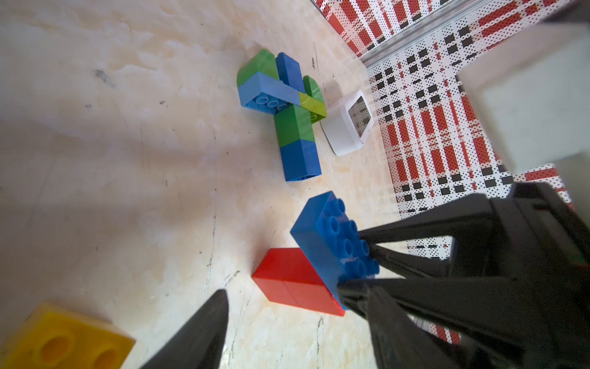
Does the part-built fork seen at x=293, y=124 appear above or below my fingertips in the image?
above

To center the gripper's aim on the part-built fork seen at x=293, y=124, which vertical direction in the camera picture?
up

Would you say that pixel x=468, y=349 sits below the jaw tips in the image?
yes

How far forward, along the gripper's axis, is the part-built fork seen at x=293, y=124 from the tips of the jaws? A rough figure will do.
~17 cm

